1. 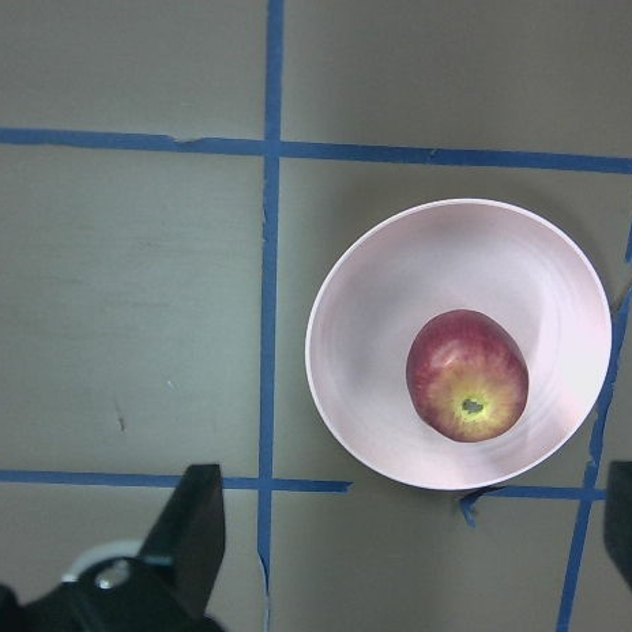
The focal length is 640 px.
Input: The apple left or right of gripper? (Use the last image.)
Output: right
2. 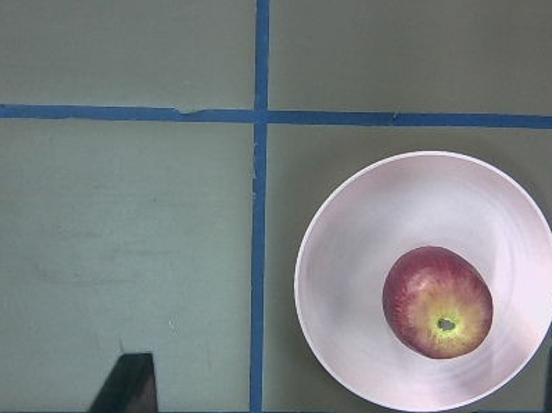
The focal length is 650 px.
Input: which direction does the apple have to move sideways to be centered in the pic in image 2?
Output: left
